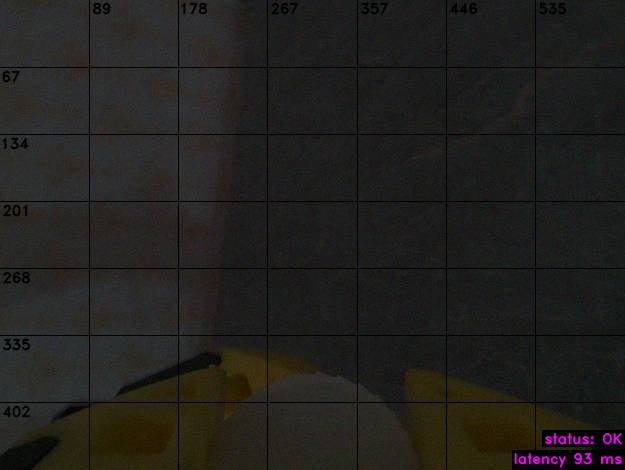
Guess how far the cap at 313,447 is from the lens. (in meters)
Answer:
approximately 0.072m
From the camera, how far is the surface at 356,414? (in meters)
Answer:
approximately 0.075m
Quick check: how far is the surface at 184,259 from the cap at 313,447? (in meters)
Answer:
approximately 0.685m
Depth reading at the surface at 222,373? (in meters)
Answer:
approximately 0.088m
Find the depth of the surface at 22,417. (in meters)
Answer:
approximately 0.613m
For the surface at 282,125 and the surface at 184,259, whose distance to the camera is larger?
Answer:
the surface at 184,259
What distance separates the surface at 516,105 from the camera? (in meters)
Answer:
approximately 0.304m
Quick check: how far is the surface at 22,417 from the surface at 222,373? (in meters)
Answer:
approximately 0.683m
